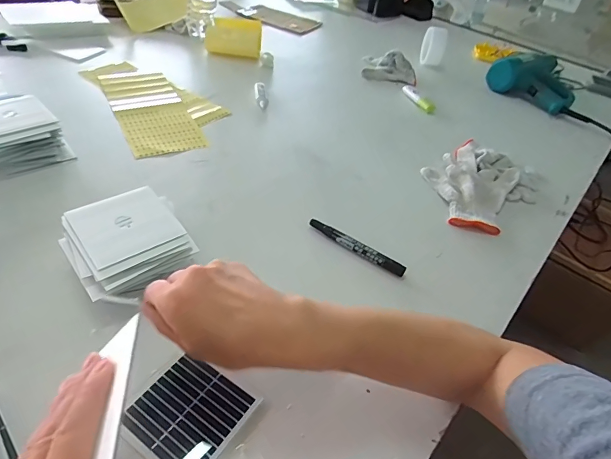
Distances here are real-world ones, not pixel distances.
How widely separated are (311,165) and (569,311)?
1.14 m

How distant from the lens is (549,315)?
4.432ft

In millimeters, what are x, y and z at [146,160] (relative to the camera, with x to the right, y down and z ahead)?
(-235, -102, 589)

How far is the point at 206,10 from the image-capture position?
935 millimetres

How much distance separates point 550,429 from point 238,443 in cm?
22.2

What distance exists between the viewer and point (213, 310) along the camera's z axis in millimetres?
269

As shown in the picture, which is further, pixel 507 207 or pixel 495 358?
pixel 507 207

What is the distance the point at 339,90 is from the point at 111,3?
2.043ft

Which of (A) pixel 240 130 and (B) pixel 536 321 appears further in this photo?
(B) pixel 536 321

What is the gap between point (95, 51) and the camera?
0.85 metres

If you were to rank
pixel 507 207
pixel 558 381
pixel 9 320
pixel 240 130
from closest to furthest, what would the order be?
pixel 558 381 < pixel 9 320 < pixel 507 207 < pixel 240 130

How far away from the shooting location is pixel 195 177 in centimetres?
59.5

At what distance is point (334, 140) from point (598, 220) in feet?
4.04

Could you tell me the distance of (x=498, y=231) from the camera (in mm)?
550

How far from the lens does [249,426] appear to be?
1.076ft

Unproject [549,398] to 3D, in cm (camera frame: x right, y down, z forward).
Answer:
(15.8, 10.9, 25.8)

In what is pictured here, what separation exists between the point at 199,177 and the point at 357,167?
0.25 meters

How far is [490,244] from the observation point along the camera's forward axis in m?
0.55

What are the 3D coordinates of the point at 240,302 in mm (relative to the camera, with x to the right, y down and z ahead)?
(-44, 50, 274)

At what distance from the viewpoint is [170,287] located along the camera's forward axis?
0.28m

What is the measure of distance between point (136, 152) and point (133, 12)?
66.5cm

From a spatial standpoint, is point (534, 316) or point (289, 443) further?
point (534, 316)

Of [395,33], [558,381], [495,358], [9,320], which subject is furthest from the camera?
[395,33]
